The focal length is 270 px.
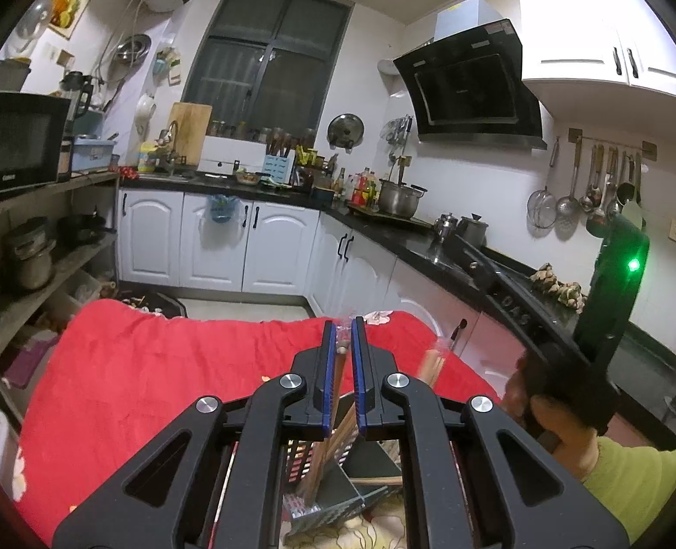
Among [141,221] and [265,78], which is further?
[265,78]

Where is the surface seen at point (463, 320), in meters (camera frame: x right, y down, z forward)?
(0.317, 0.118, 0.620)

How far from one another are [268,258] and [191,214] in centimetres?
54.1

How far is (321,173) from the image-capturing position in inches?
76.73

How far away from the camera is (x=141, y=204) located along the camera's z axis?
117.8 cm

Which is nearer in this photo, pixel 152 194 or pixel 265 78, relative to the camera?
pixel 152 194

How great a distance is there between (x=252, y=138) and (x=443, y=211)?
147.8 cm

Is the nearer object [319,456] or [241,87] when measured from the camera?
[319,456]

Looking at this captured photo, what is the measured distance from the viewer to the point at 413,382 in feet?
0.255

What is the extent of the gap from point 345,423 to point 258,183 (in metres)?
1.816

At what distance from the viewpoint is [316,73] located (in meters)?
1.783

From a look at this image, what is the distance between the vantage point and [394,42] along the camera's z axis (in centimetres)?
173.5

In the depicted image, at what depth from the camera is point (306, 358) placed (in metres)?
0.095

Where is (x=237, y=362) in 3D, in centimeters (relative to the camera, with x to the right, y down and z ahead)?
(-16.6, 14.6, 40.5)

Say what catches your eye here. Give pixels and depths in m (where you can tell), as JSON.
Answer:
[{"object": "grey slotted utensil holder", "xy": [336, 490], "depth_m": 0.185}, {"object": "red cloth", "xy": [166, 359], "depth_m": 0.353}, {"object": "brown wooden chopstick", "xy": [338, 372]}]

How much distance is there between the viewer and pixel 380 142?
203.2cm

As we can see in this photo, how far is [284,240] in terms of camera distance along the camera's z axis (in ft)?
5.210

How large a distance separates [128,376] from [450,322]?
0.719 meters
